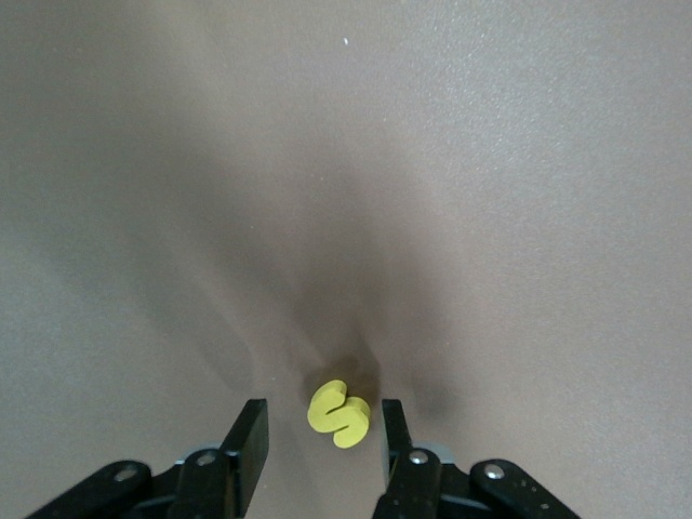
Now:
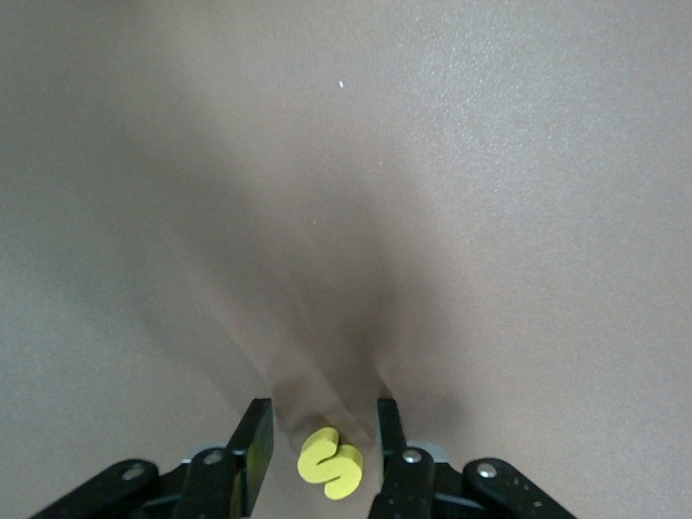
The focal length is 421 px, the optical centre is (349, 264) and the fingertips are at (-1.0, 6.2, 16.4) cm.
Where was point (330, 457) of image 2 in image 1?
[338, 407]
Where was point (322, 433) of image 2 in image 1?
[331, 384]
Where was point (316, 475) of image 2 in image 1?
[325, 424]
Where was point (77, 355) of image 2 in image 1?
[75, 330]
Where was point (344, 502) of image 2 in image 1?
[352, 450]
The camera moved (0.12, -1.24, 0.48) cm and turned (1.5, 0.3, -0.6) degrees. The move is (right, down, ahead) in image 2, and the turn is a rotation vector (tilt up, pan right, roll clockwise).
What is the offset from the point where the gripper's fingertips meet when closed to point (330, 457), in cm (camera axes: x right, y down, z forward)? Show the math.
In image 1: (338, 407)
Lens distortion: small
Without the rotation = (338, 407) rotated by (-1.5, -0.3, 0.6) degrees = (334, 419)
Disparity in y = 419 − 457 = -38 px
Pixels from centre = 419 − 264 = 155 px
Depth = (focal length × move down − pixels from centre × move ahead) / disparity = (421 × (-1.24) − 155 × 0.48) / (-38) = (-522.04 − 74.4) / (-38) = -596.44 / (-38) = 15.7 cm
Right of the camera = (x − centre x) × depth / focal length = (330 − 349) × 15.7 / 421 = -0.7 cm
Down from the camera = (y − centre y) × depth / focal length = (457 − 264) × 15.7 / 421 = 7.2 cm
From the fingertips = (right, down, depth) − fingertips = (-0.7, 7.2, 15.7) − (-1.0, 6.2, 16.4) = (0.3, 1.0, -0.7) cm
Between the fingers? yes
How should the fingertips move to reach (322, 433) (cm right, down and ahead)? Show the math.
In image 1: (331, 384)
Lens distortion: small
Without the rotation = (331, 384) rotated by (-1.5, -0.3, 0.6) degrees = (327, 396)
Disparity in y = 396 − 433 = -37 px
Pixels from centre = 396 − 264 = 132 px
Depth = (focal length × move down − pixels from centre × move ahead) / disparity = (421 × (-1.24) − 132 × 0.48) / (-37) = (-522.04 − 63.36) / (-37) = -585.4 / (-37) = 15.8 cm
Right of the camera = (x − centre x) × depth / focal length = (322 − 349) × 15.8 / 421 = -1.0 cm
Down from the camera = (y − centre y) × depth / focal length = (433 − 264) × 15.8 / 421 = 6.3 cm
From the fingertips = (right, down, depth) − fingertips = (-1.0, 6.3, 15.8) − (-1.0, 6.2, 16.4) = (0.0, 0.1, -0.6) cm
Between the fingers? yes
